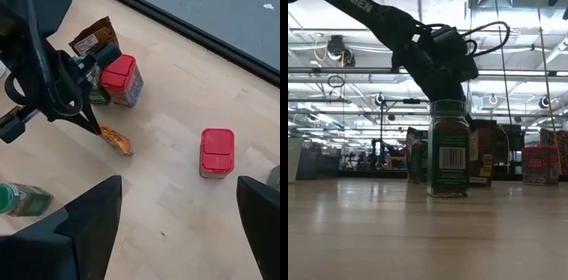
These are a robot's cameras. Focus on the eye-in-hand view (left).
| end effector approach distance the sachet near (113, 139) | 30.1 cm |
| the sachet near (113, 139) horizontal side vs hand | Left |
